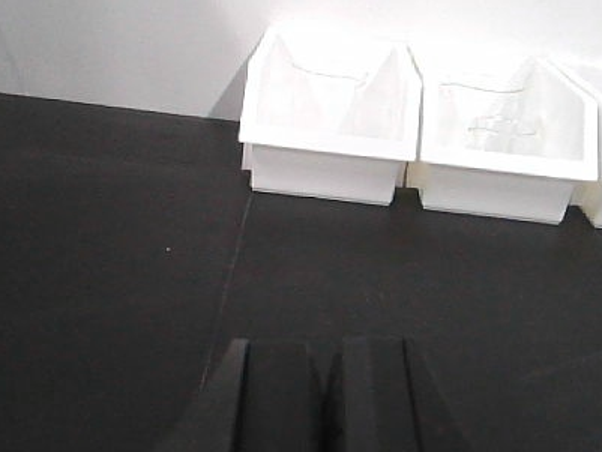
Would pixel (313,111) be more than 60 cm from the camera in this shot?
yes

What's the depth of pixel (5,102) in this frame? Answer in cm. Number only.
83.2

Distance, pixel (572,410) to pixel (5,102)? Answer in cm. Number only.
67.4

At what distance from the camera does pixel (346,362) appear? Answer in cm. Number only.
10.4

